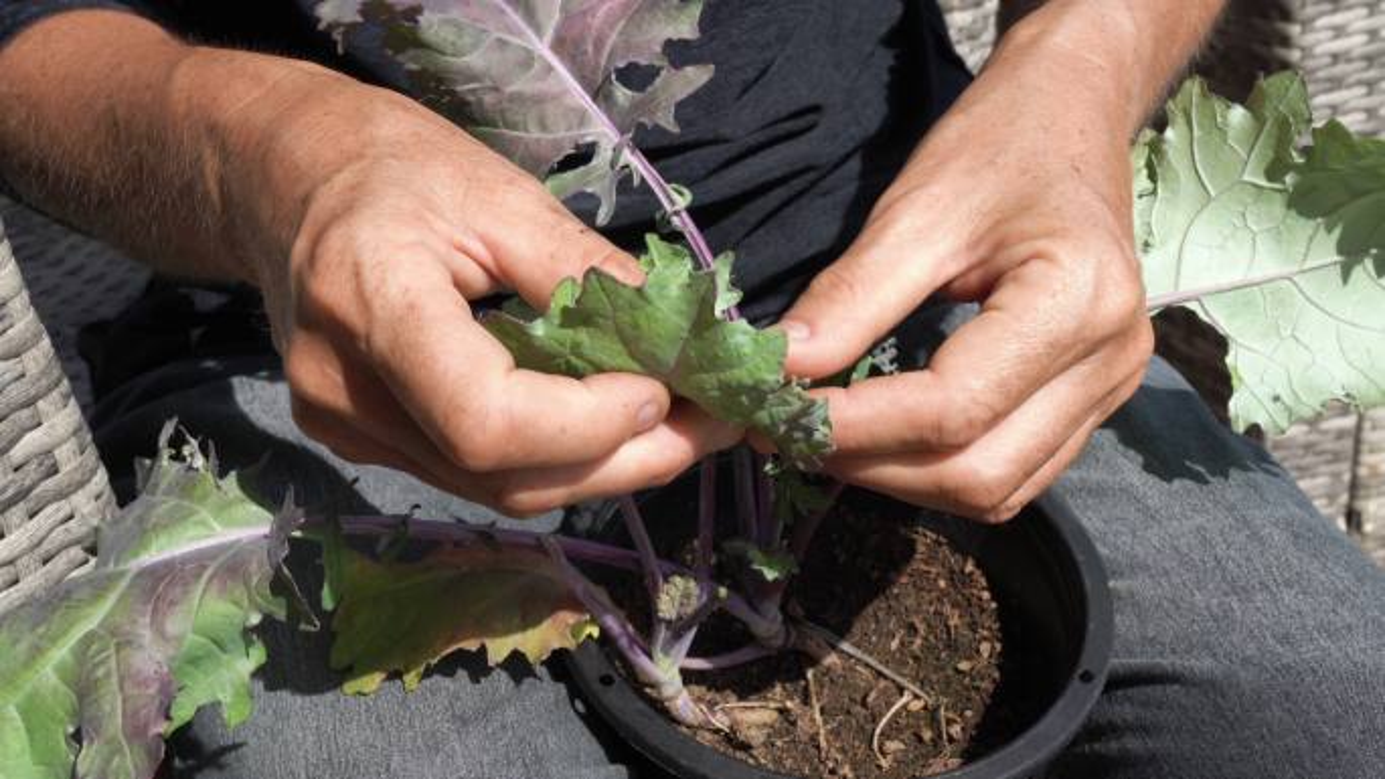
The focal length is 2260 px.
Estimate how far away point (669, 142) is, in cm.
89.0
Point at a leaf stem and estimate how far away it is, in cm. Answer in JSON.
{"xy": [535, 543], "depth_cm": 75.9}
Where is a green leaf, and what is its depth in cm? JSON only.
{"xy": [675, 349], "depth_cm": 63.6}
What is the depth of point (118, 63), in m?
0.840
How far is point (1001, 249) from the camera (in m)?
0.716
